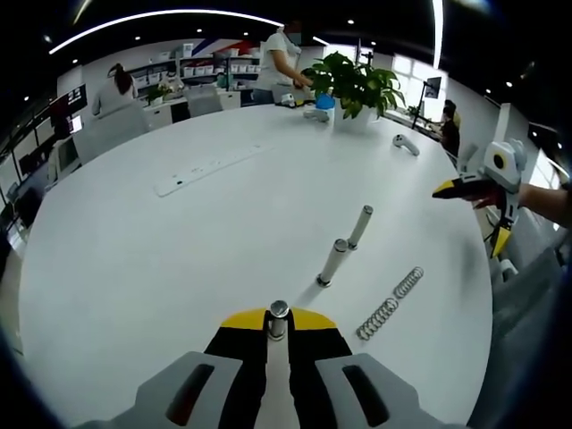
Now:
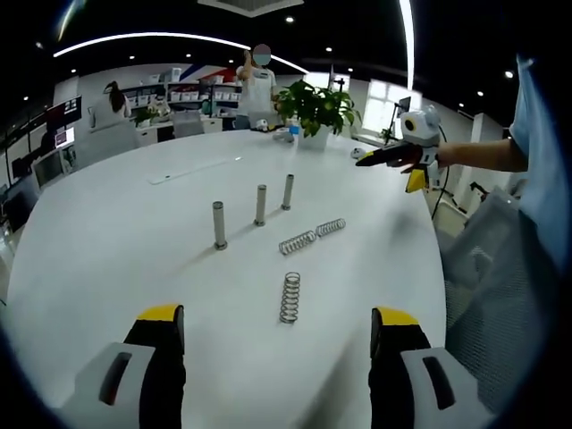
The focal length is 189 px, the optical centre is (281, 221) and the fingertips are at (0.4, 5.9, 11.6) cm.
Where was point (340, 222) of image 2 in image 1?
[417, 272]
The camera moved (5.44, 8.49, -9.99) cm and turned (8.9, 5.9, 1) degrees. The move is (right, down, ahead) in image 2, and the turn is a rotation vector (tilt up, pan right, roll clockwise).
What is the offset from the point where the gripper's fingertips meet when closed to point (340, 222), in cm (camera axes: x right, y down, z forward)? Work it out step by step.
In image 1: (417, 272)
Lens distortion: too large to triangulate
Estimated depth ~ 27.8 cm
Right of the camera ~ 8.9 cm
Down from the camera ~ 0.1 cm
From the fingertips = (right, down, depth) - fingertips = (8.9, 0.1, 27.8) - (0.4, 5.9, 11.6) = (8.5, -5.8, 16.2) cm
Between the fingers? no
